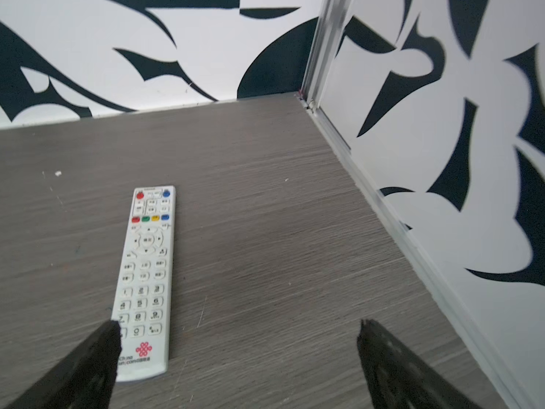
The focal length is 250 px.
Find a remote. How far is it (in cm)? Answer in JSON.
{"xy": [142, 301], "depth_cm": 22.2}
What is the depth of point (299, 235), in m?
0.30
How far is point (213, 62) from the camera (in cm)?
43.3
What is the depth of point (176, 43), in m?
0.40
